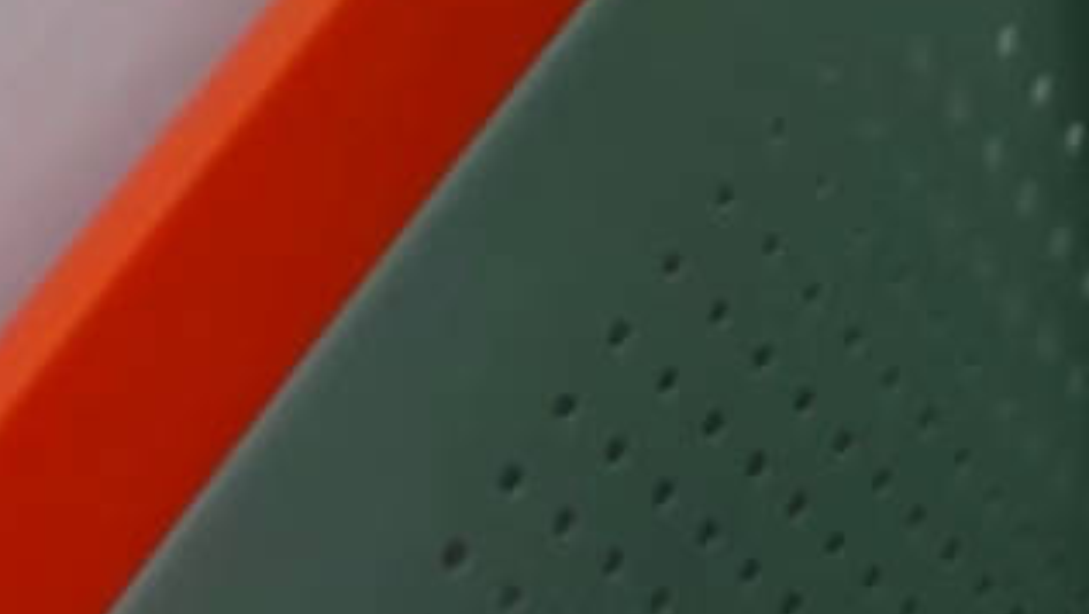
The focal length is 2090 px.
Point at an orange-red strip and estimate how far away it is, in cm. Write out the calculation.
Position in the image: (1, 536)
Endpoints: (194, 100), (379, 249)
Size in pixels = √((379 - 194)² + (249 - 100)²) = 238 px
Actual size ≈ 2.3 cm
Depth = focal length · actual size / size in pixels = 2090 · 2.3 / 238 = 20.2 cm
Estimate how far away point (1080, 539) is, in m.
0.308
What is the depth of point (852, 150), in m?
0.253
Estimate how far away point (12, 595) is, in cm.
19.6
